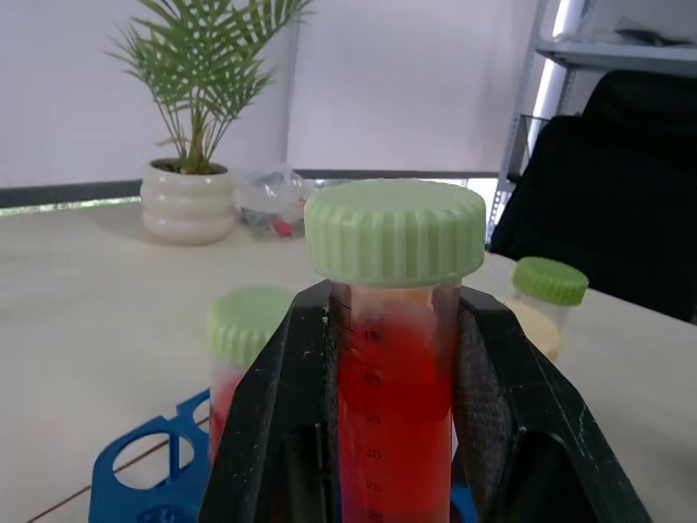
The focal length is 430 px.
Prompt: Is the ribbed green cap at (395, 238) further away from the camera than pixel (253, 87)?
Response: nope

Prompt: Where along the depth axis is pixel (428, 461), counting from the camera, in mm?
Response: 88 mm, roughly.

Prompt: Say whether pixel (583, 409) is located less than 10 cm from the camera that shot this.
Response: yep

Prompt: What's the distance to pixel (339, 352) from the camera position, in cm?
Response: That's 8.6 cm.

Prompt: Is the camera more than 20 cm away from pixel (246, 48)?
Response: yep

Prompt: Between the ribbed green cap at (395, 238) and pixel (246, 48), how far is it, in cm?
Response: About 43.4 cm.

